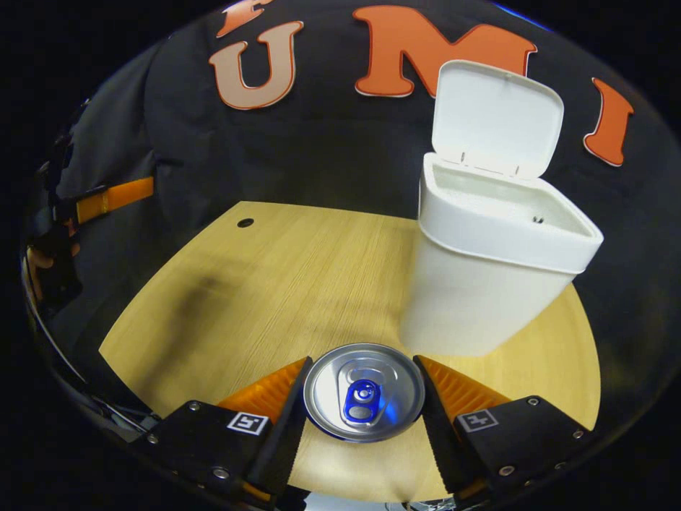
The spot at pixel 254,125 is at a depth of 0.460 m.
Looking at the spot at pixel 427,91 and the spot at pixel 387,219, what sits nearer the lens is the spot at pixel 427,91.
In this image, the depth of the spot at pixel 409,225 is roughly 0.559 m.
